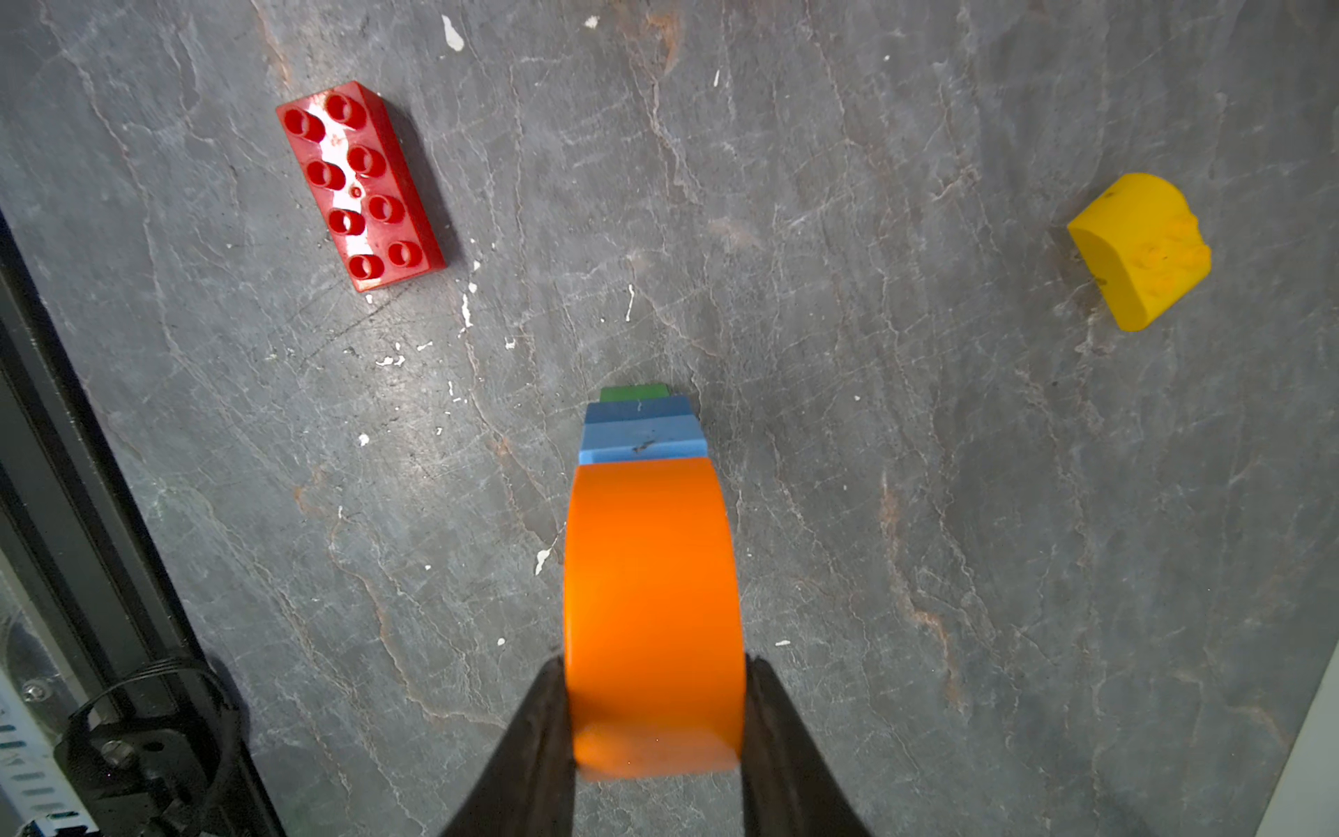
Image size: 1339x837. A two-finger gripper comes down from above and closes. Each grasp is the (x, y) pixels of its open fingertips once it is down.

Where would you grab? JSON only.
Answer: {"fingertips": [[315, 216], [440, 175]]}

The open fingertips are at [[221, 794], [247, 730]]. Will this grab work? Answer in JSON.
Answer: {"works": false, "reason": "slips"}

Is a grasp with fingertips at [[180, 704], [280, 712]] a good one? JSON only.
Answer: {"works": false, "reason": "slips"}

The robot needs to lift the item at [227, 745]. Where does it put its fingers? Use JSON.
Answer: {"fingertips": [[192, 753], [273, 760]]}

